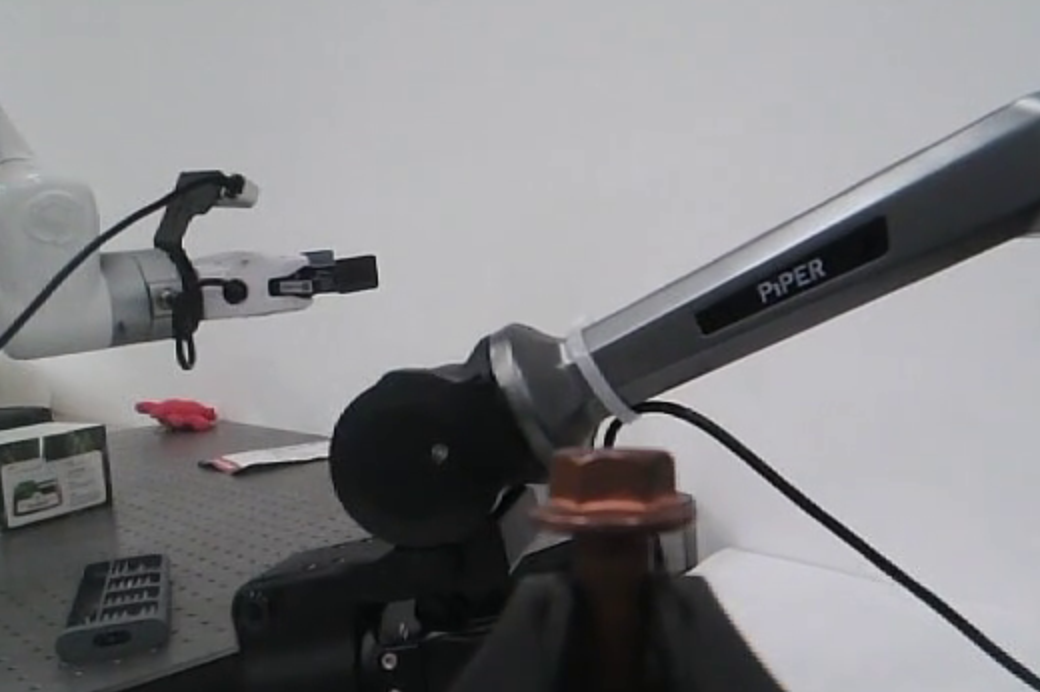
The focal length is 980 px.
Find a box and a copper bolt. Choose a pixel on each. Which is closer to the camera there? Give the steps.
Box: at (33, 473), depth: about 104.8 cm
Copper bolt: at (615, 497), depth: about 11.0 cm
Depths: 11.0 < 104.8
Answer: copper bolt
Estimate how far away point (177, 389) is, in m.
1.863
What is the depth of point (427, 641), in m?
0.379
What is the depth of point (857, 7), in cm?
83.5
